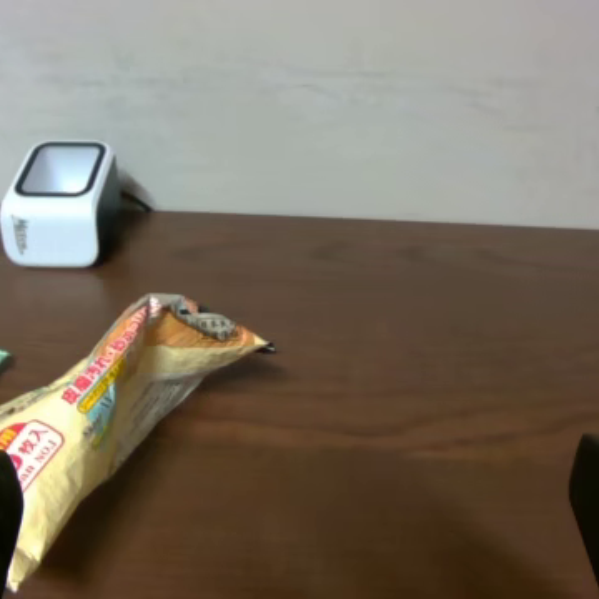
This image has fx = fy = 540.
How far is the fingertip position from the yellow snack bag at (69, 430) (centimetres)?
The distance from the fingertips to the yellow snack bag is 17.1 cm.
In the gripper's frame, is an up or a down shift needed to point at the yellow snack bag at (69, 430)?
In gripper coordinates, pointing straight at the yellow snack bag at (69, 430) requires the gripper to move down.
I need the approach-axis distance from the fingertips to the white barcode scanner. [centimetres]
Measured along the approach axis, the fingertips are short of the white barcode scanner by 39.5 cm.
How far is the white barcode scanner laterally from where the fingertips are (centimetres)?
The left/right gap between the gripper fingers and the white barcode scanner measures 19.9 cm to the left.
